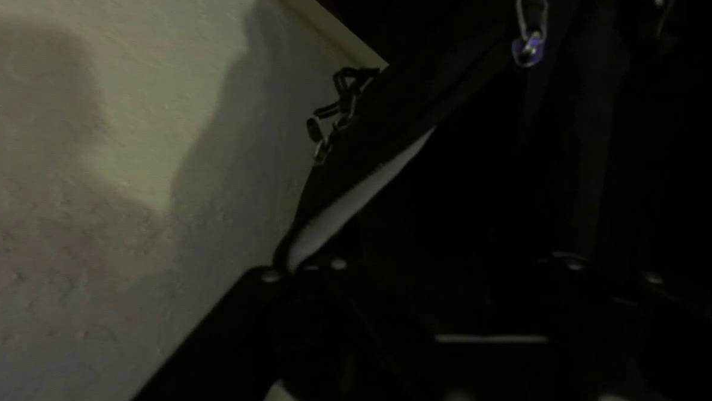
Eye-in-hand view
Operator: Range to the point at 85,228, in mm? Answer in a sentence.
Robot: The point at 85,228 lies at roughly 156 millimeters from the camera.
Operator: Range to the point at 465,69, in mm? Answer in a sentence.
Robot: The point at 465,69 lies at roughly 118 millimeters from the camera.
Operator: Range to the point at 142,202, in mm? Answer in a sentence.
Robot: The point at 142,202 lies at roughly 179 millimeters from the camera.
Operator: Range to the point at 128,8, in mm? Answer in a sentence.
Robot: The point at 128,8 lies at roughly 246 millimeters from the camera.
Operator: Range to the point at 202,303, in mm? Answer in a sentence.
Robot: The point at 202,303 lies at roughly 104 millimeters from the camera.
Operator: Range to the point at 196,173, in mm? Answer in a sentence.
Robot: The point at 196,173 lies at roughly 210 millimeters from the camera.
